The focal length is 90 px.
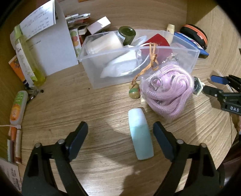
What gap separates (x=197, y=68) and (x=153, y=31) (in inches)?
7.61

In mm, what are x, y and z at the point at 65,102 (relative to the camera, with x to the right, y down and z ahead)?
(-109, 9, 162)

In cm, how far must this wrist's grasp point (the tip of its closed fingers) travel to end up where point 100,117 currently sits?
3.2

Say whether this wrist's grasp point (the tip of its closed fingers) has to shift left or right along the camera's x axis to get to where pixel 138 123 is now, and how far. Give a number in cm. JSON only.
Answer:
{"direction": "right", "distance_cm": 2.3}

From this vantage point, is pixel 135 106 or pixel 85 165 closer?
pixel 85 165

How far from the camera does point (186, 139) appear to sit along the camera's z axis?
0.342 feet

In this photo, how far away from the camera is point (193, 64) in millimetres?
171

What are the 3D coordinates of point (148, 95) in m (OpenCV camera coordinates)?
(0.037, -0.003, 0.120)

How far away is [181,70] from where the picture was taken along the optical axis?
0.485ft

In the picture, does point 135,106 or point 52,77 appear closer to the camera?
point 135,106

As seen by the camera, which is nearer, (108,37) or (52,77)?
(108,37)

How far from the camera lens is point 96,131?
0.12 metres

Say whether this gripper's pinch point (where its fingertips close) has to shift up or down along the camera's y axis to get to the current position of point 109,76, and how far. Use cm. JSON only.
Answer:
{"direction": "up", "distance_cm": 7.1}

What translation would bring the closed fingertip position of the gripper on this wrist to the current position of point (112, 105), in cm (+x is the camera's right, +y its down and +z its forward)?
(-1.3, -2.2, 2.2)

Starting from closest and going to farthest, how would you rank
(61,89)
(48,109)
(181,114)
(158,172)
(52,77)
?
(158,172) → (181,114) → (48,109) → (61,89) → (52,77)

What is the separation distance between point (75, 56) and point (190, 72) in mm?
328

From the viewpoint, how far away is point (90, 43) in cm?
15.7

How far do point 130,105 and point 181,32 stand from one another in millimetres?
482

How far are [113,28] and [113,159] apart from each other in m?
0.40

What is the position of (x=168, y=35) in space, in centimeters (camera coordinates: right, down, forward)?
(15.5, -20.2, 22.1)

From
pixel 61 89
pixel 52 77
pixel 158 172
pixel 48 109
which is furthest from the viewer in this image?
pixel 52 77

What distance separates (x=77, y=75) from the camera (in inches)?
8.35

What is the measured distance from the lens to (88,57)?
0.12 metres

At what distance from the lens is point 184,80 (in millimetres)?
147

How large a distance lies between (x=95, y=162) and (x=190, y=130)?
0.496 feet

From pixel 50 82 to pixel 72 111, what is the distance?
0.475 feet

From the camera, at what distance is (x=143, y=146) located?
98 millimetres
